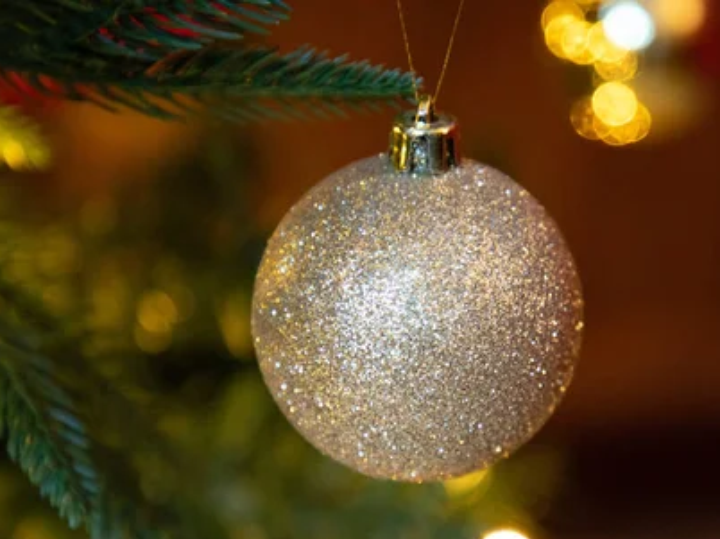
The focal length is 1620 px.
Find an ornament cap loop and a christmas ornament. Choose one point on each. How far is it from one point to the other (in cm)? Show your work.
Ornament cap loop: at (425, 142), depth ≈ 29.8 cm
Christmas ornament: at (418, 308), depth ≈ 28.9 cm
Gap in the image plane ≈ 3.1 cm
Depth gap = 29.8 - 28.9 = 0.9 cm
Total distance = sqrt(gap in the image plane^2 + depth gap^2) = sqrt(3.1^2 + 0.9^2) = 3.2 cm
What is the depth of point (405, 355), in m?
0.291
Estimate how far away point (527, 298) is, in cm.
29.5
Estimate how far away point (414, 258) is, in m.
0.288
